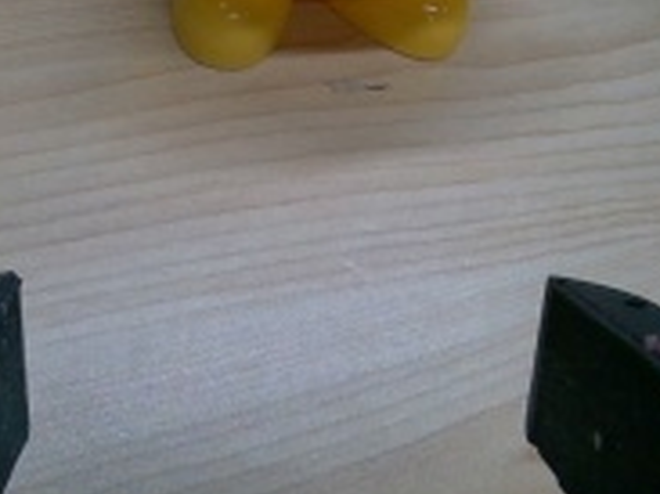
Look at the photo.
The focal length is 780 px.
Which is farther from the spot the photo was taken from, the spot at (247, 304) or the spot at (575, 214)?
The spot at (575, 214)

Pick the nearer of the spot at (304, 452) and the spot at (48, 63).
The spot at (304, 452)

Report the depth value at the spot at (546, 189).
Approximately 22.2 centimeters

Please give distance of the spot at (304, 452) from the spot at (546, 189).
Approximately 10.7 centimeters

